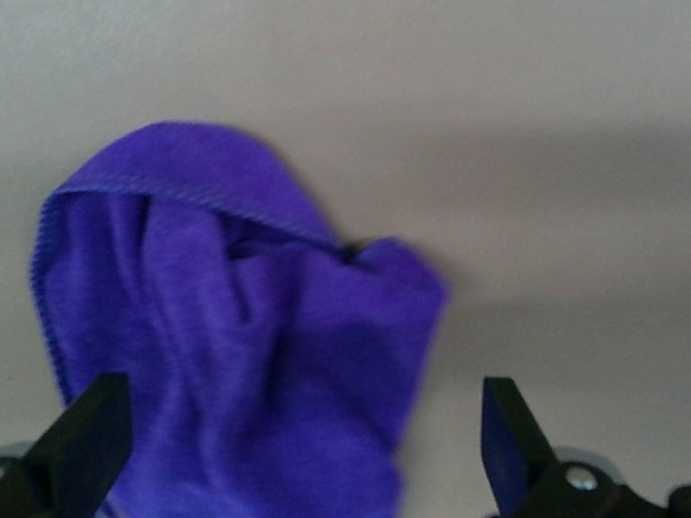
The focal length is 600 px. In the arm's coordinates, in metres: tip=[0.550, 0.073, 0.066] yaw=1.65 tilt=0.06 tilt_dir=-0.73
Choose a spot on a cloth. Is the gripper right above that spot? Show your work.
Cloth: pixel (271, 342)
Where the gripper would land: (325, 317)
Gap right in the image: about -0.018 m
Gap up in the image: about -0.006 m
Image right, in the arm's axes = (cos(yaw), sin(yaw)) = (cos(1.65), sin(1.65)) = (-0.079, 0.997)
Image up, in the arm's axes = (-sin(yaw), cos(yaw)) = (-0.997, -0.079)
Move = gap right * image right + gap up * image up = -0.018 * (-0.079, 0.997) + (-0.006) * (-0.997, -0.079) = (0.007, -0.017) m
Goal = tip + move = (0.550, 0.073) + (0.007, -0.017) = (0.557, 0.056) m
Distance to move = sqrt(0.007^2 + (-0.017)^2) = 0.018 m
Lined up (within 0.02 m)? 0.018 < 0.02, so yes
